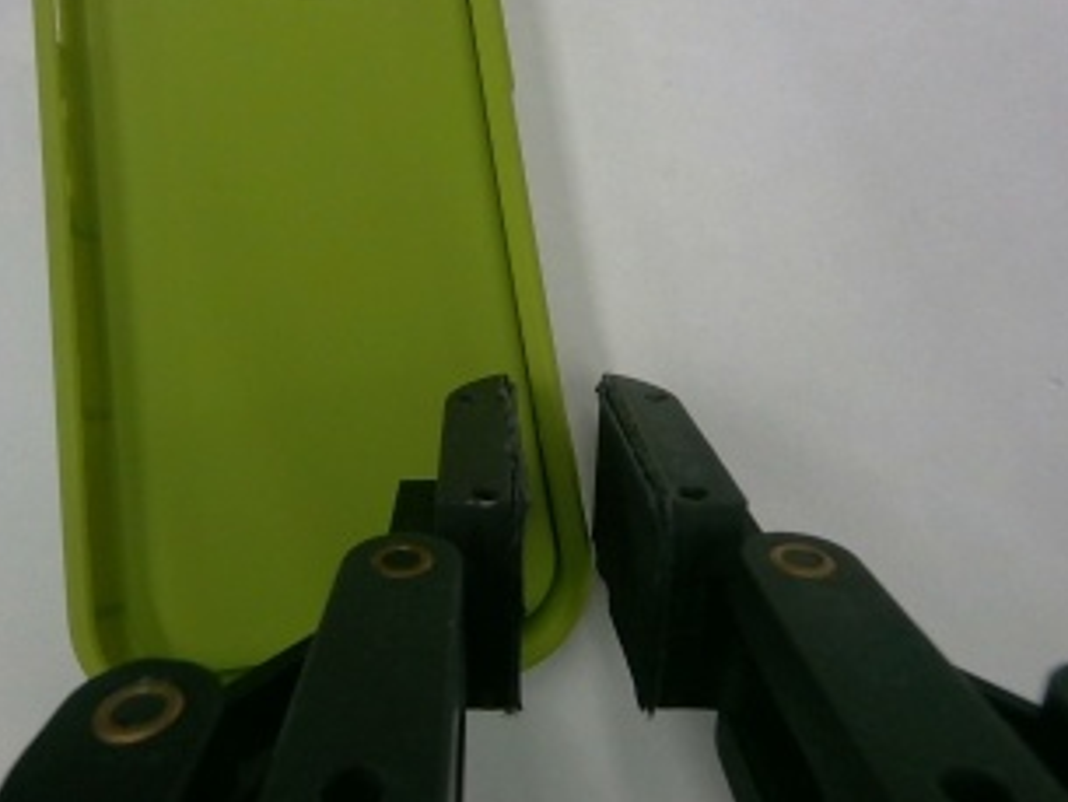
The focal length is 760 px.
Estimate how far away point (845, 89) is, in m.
0.124
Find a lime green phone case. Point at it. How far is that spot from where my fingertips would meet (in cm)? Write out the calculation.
Where the fingertips would meet: at (549, 435), depth ≈ 11.2 cm
Lime green phone case: at (295, 278), depth ≈ 12.8 cm
Ahead = object depth - fingertip depth = 12.8 - 11.2 = 1.6 cm
Right of the fingertips ≈ -4.1 cm
Down from the fingertips ≈ -2.5 cm
Distance = √(ahead² + right² + down²) = √(1.6² + (-4.1)² + (-2.5)²) = 5.1 cm
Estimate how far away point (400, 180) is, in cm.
12.8
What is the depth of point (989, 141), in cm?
12.0
